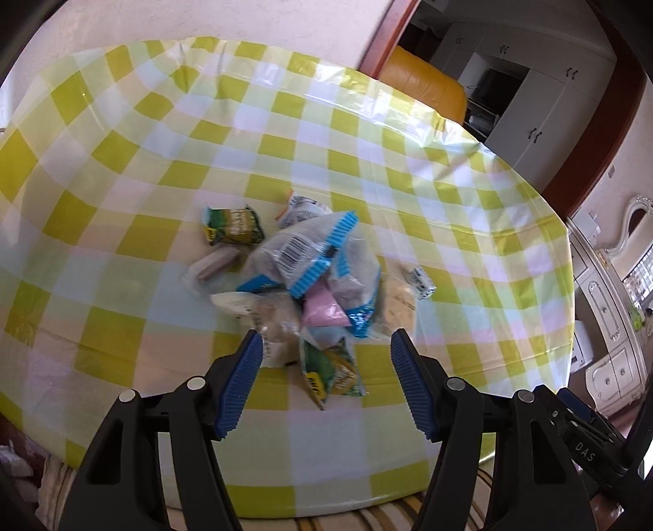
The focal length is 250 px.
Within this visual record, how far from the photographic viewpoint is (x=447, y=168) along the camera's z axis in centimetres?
47.3

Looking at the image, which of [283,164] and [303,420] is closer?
[303,420]

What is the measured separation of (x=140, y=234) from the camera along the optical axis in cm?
19.3

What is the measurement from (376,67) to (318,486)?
819mm

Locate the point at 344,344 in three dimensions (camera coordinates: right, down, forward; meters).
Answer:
(0.013, 0.054, 0.183)

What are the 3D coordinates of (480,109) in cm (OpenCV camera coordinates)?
(179.1, -189.1, 207.0)

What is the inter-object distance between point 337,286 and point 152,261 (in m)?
0.163

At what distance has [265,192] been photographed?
0.963 ft

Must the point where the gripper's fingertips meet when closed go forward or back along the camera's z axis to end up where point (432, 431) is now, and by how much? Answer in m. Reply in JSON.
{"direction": "back", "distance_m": 0.069}

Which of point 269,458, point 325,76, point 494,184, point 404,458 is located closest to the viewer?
point 269,458

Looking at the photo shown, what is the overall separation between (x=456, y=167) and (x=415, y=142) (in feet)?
0.357

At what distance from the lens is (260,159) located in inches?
13.08

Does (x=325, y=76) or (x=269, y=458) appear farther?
(x=325, y=76)

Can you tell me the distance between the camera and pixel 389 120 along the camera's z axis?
455mm

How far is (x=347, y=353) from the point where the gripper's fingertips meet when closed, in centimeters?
5.2

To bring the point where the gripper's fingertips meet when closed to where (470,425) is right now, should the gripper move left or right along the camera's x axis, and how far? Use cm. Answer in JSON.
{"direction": "right", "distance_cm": 4.1}

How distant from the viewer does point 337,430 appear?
156 mm

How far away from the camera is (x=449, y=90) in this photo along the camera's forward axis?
3.399 ft

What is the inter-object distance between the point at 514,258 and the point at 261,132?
1.688 feet

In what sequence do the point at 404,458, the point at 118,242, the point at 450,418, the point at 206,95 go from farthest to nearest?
the point at 206,95
the point at 118,242
the point at 404,458
the point at 450,418

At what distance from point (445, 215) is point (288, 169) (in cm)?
28.6

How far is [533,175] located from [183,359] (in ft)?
7.265

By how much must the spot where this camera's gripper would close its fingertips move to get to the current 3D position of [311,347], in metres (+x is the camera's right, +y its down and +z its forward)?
(-0.011, 0.016, 0.035)

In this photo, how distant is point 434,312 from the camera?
0.268 m

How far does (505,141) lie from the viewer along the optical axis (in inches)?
61.90

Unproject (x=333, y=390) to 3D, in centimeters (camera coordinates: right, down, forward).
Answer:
(0.4, 8.4, 16.5)

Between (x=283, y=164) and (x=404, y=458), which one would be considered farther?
(x=283, y=164)
